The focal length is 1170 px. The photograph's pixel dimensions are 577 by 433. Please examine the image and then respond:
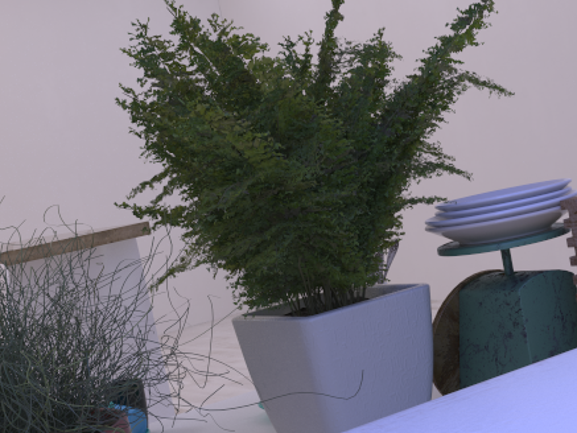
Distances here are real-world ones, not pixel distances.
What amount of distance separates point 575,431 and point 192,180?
68cm

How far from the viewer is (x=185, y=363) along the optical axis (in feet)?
20.5

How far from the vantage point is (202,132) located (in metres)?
1.03

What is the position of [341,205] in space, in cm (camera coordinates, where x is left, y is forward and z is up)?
(-5, 117, 1)

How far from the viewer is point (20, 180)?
7303 mm

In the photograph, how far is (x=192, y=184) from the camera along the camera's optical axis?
1223 mm

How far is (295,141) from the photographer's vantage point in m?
1.14

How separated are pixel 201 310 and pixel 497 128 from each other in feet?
8.89

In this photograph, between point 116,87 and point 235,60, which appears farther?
point 116,87

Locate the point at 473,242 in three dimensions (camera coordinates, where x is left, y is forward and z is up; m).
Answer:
(-0.19, 1.19, -0.03)

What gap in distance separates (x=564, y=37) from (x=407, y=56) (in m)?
1.18

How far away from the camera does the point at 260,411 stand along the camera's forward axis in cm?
159

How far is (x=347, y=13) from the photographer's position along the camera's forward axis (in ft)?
22.7

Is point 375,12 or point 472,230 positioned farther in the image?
point 375,12

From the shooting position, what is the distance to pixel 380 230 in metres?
1.18

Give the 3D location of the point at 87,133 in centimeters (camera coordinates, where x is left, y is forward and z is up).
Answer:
(127, 755, 52)

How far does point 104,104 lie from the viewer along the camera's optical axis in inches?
300

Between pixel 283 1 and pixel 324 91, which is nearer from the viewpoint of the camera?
pixel 324 91

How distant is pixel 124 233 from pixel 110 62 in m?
3.93

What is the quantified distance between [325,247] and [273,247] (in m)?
0.05

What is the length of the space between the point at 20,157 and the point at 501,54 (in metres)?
3.08

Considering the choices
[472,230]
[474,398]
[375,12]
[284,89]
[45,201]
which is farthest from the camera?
[45,201]

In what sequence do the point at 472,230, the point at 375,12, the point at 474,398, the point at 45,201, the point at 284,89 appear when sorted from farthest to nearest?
1. the point at 45,201
2. the point at 375,12
3. the point at 472,230
4. the point at 284,89
5. the point at 474,398
